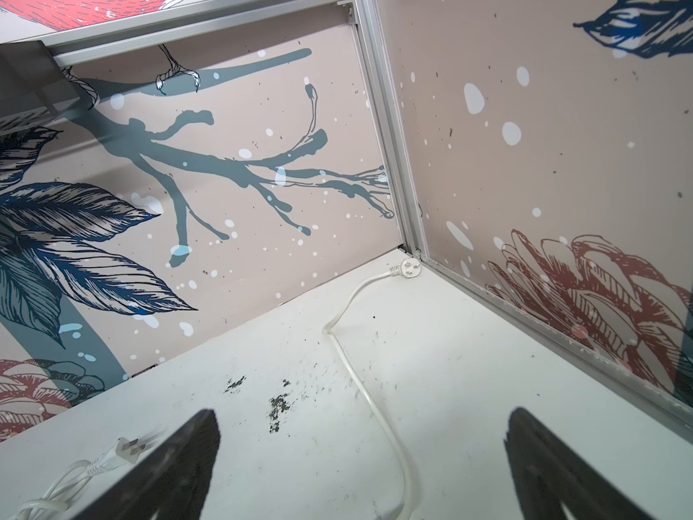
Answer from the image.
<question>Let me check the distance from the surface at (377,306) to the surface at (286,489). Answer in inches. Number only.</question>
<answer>9.5</answer>
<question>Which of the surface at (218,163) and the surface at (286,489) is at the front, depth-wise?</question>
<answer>surface at (286,489)</answer>
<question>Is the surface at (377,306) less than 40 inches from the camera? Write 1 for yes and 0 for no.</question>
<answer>1</answer>
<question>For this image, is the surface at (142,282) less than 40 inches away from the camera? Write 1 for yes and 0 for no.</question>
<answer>1</answer>
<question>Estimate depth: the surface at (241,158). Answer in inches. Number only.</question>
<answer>19.3</answer>
